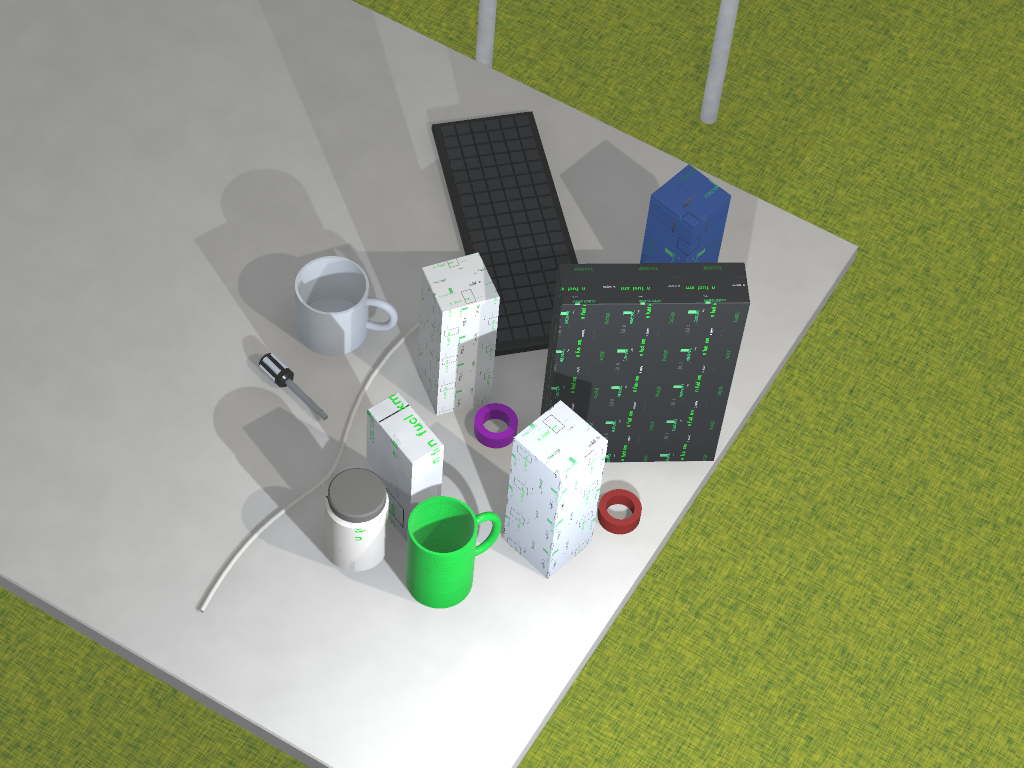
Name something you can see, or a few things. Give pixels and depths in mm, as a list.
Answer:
- box (457, 333): 2667 mm
- jar (356, 519): 2573 mm

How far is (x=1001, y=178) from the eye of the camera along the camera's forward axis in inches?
155.65

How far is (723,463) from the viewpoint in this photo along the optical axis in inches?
141.73

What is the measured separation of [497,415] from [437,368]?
0.358 feet

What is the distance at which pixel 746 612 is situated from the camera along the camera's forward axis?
3.455m

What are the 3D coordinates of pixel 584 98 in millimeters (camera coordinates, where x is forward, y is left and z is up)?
(4001, -121, 475)

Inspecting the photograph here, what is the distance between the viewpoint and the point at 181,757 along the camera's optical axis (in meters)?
3.274

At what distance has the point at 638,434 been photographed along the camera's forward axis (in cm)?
272.0

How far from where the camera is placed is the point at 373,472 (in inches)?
102.48

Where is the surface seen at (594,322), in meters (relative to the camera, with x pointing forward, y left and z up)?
(2.539, -0.087, 0.065)

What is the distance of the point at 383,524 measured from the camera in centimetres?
260.7

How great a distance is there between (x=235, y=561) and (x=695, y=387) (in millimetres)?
543

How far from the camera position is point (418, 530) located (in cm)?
262.3

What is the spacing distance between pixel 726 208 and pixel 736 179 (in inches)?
46.23

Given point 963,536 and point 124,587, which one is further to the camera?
point 963,536

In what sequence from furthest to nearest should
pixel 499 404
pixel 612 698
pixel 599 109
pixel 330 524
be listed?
pixel 599 109 > pixel 612 698 > pixel 499 404 > pixel 330 524

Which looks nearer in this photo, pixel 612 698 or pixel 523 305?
pixel 523 305

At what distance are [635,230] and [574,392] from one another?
0.385m
